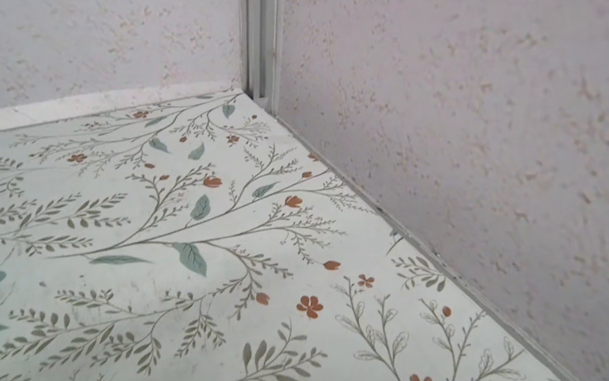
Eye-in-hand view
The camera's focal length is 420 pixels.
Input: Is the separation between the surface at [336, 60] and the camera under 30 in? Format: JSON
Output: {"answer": true}
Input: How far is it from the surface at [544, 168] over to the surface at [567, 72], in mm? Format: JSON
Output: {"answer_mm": 59}
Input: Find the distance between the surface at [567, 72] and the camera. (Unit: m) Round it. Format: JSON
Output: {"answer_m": 0.26}
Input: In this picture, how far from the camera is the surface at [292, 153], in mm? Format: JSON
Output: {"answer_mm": 412}
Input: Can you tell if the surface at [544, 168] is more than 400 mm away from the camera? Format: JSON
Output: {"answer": false}
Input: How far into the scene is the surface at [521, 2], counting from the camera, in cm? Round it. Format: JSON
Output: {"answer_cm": 27}
